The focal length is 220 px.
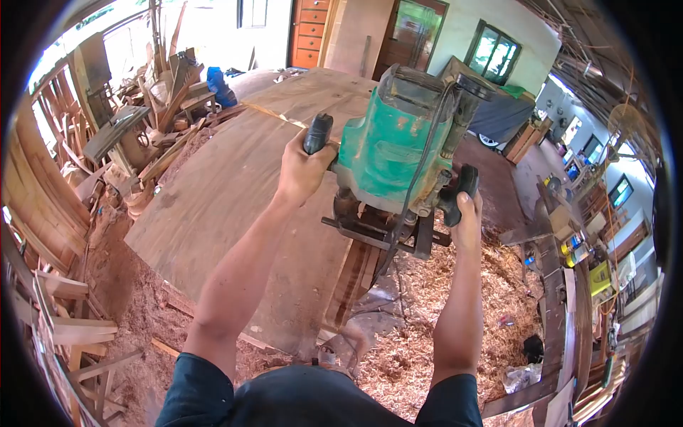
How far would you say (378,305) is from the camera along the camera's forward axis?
4.865 ft

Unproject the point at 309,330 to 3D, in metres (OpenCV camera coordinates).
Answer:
(-0.086, 0.367, 0.638)

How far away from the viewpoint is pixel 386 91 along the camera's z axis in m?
0.193

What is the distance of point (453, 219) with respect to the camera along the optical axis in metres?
0.307

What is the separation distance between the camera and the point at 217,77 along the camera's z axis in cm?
211.9

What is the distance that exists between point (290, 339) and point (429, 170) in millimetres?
630

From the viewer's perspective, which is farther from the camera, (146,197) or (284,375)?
(146,197)

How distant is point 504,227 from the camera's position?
2.116 meters

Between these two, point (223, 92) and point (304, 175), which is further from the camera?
point (223, 92)

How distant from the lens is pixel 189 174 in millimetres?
920

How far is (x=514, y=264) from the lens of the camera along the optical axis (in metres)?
1.683

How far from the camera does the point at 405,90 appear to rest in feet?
0.605

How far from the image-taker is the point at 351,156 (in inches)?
11.80

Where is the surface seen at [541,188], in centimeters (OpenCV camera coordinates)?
(208.2, -28.8, 146.6)

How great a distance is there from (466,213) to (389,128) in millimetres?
169

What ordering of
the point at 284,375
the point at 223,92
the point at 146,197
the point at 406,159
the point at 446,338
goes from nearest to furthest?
1. the point at 406,159
2. the point at 446,338
3. the point at 284,375
4. the point at 146,197
5. the point at 223,92

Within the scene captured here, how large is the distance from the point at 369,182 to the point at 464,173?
0.152 meters

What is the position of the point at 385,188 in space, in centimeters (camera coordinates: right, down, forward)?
(6.4, -3.7, 28.0)

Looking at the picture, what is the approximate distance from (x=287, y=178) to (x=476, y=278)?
0.346 meters

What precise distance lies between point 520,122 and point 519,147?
0.556 meters

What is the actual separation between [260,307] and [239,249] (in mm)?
469

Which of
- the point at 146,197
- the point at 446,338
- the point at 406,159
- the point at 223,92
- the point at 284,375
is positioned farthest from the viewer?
the point at 223,92

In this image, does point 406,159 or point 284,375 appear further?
point 284,375
